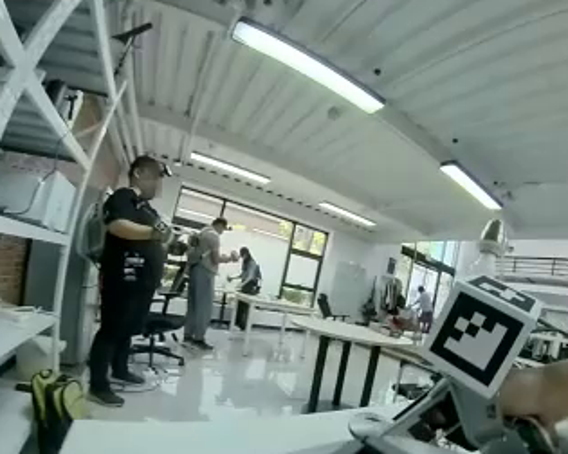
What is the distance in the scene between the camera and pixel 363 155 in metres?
3.584

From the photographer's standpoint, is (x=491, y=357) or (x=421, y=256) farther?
(x=421, y=256)

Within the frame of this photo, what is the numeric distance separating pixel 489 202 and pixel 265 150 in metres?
3.073

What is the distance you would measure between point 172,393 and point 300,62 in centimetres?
259.2

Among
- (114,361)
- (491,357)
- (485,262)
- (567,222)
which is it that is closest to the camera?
(491,357)

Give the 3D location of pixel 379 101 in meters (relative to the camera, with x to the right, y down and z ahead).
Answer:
(0.687, -1.013, 2.056)

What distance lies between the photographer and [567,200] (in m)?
2.429

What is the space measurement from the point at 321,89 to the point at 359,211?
8.870ft

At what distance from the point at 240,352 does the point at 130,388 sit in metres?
1.773

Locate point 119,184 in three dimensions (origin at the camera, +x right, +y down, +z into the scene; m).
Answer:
(-2.655, -0.772, 4.473)

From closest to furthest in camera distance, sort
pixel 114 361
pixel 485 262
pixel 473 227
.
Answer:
pixel 485 262 → pixel 114 361 → pixel 473 227

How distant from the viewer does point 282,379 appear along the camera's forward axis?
258.8cm

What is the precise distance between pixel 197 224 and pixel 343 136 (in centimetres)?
318.3

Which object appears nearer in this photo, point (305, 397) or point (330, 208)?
point (305, 397)

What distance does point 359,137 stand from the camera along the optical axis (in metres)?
3.229

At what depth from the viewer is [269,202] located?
536.1cm

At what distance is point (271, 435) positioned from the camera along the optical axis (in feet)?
1.072

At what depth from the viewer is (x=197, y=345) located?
3.347m

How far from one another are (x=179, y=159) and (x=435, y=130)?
13.402 ft

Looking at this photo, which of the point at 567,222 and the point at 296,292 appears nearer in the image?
the point at 567,222

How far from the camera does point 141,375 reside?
208.8 centimetres

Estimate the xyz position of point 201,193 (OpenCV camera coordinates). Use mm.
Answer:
(-1527, -636, 5301)

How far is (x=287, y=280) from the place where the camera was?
5.027m
